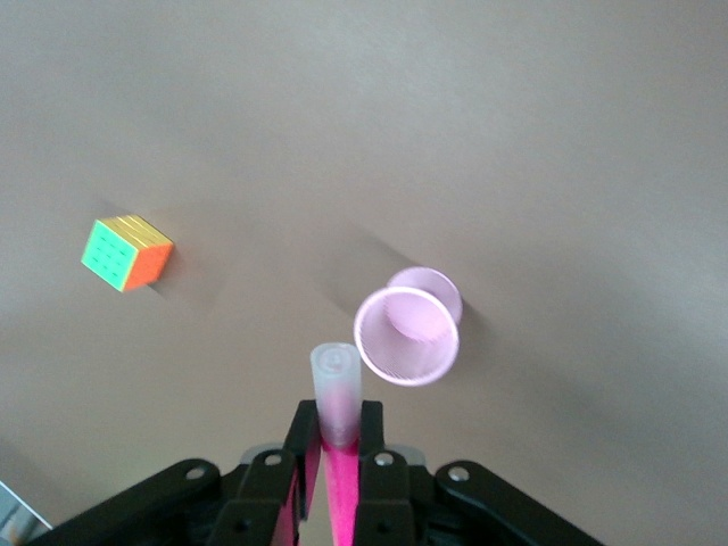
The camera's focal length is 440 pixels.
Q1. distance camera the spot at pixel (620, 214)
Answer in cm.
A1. Looking through the camera, the spot at pixel (620, 214) is about 39.9 cm away.

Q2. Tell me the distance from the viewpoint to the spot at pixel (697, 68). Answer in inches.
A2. The camera sees the spot at pixel (697, 68) at a depth of 14.1 in.

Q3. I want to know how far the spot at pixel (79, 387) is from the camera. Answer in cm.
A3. The estimated depth of the spot at pixel (79, 387) from the camera is 63.0 cm.

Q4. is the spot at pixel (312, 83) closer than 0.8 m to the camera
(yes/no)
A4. yes

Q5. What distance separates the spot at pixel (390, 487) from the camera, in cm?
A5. In this image, the depth of the spot at pixel (390, 487) is roughly 10.5 cm.

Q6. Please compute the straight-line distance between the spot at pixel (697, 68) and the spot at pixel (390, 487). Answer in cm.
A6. Taking depth into account, the spot at pixel (697, 68) and the spot at pixel (390, 487) are 42.9 cm apart.

